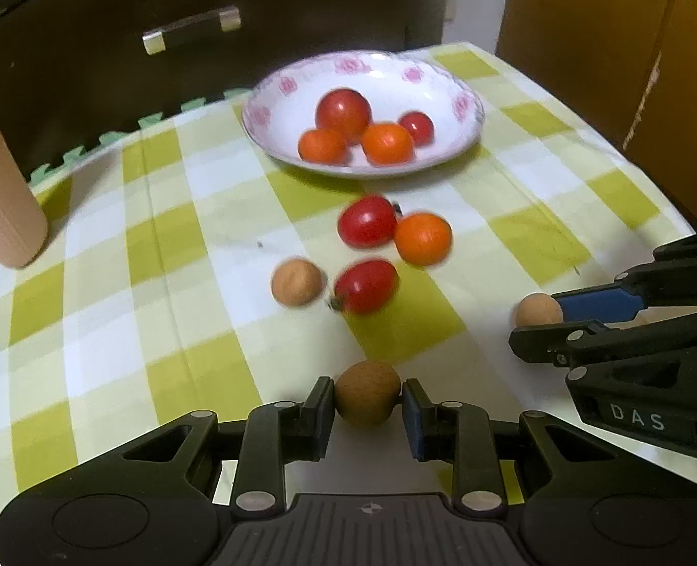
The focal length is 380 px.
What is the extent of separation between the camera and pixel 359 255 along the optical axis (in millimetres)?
228

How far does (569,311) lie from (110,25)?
42.2 centimetres

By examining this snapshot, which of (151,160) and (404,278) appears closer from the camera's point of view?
(404,278)

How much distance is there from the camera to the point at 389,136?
23.9 cm

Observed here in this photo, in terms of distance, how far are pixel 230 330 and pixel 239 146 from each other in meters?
0.168

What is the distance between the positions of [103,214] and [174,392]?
0.558 ft

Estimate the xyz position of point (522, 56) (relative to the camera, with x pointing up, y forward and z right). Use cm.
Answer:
(57.5, 76.6, 42.2)

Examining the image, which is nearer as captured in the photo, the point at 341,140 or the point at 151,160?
the point at 341,140

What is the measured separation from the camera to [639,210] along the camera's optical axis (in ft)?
0.813

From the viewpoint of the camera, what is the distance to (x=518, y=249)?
0.747 ft

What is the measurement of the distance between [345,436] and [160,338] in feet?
0.379

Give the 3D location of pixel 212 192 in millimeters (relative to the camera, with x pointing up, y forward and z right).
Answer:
(67, 263, -100)

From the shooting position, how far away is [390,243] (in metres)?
0.232

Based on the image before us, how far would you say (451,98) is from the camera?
290 millimetres

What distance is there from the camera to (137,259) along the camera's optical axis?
22.9 cm

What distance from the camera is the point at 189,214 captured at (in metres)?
0.251

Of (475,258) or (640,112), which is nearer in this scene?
(475,258)
